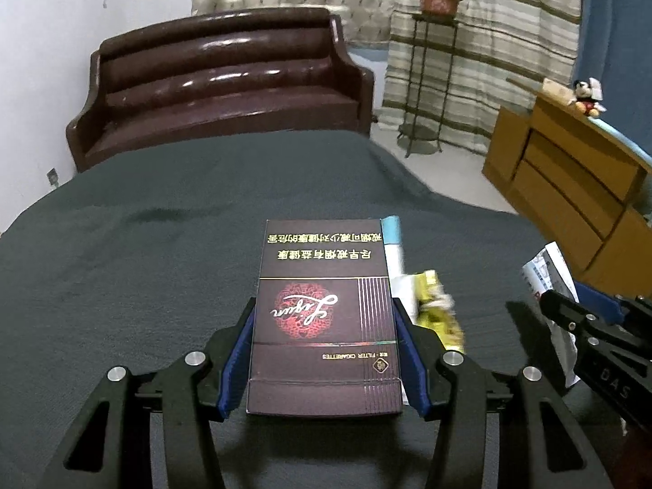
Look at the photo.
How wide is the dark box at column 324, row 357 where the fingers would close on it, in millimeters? Around 53 mm across.
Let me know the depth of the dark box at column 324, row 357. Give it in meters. Looks like 0.093 m.
